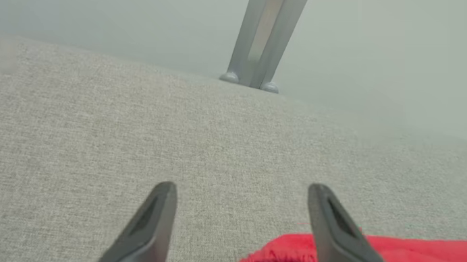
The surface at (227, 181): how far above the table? Approximately 0.0 cm.
